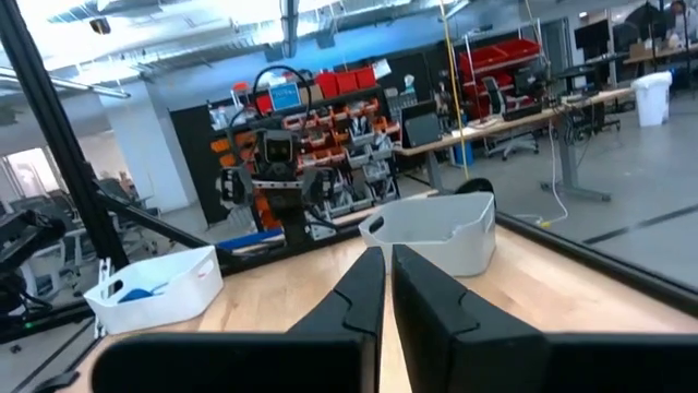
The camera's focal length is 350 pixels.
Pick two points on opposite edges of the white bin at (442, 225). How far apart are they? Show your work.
True size ~ 19.4 cm
Edges: (364, 242), (494, 232)
Size in the image = sqrt((494 - 364)**2 + (242 - 232)**2) = 130 px
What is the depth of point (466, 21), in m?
4.872
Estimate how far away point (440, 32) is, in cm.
490.7
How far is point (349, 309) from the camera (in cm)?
6.6
